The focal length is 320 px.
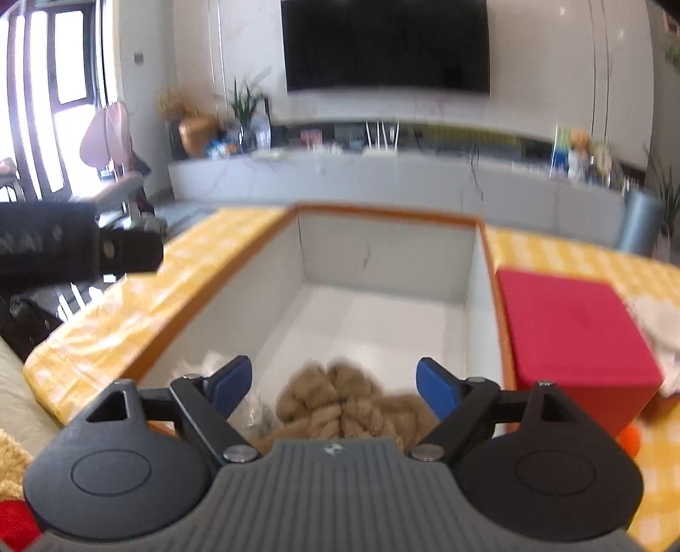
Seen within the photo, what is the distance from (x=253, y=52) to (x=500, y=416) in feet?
7.46

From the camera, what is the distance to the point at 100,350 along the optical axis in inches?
12.36

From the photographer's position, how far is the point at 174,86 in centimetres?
190.4

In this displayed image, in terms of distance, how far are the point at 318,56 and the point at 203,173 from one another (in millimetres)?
1091

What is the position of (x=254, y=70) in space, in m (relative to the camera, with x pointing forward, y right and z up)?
(1.689, -0.528, 1.417)

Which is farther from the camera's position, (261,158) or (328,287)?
(261,158)

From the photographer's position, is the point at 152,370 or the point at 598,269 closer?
the point at 152,370

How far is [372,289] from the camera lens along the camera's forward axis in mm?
376

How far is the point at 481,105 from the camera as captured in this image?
55.21 inches

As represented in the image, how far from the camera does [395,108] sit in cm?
158.6

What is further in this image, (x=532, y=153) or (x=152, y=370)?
(x=532, y=153)

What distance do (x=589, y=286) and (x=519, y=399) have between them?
0.566 ft

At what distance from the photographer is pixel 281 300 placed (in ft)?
1.14

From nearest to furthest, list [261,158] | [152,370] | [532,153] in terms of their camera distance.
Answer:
[152,370] < [532,153] < [261,158]

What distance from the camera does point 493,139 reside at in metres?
1.49

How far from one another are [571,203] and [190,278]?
1714 mm

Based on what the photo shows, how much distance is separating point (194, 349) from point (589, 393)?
9.93 inches

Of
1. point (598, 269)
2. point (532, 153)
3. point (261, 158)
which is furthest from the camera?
point (261, 158)

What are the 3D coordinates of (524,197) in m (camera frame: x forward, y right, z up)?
(1.372, 0.962, 0.459)

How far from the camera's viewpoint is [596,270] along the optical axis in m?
0.39

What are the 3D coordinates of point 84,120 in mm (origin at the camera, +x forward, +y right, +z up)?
(2151, -2552, 1705)

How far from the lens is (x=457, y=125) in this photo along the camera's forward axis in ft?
4.98

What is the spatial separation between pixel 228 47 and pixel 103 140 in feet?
3.52
